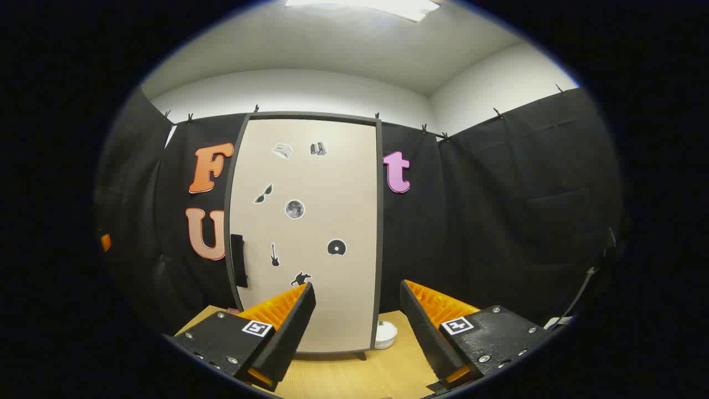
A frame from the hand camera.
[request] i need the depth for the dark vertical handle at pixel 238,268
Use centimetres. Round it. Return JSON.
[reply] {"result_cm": 31}
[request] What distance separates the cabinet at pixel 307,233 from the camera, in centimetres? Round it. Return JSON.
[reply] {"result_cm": 38}
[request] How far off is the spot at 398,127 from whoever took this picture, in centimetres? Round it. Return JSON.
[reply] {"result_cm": 114}
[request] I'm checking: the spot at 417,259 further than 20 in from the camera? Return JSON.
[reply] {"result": true}
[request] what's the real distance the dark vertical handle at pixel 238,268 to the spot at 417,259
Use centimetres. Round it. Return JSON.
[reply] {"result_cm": 99}
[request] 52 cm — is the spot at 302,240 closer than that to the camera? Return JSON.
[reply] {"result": true}
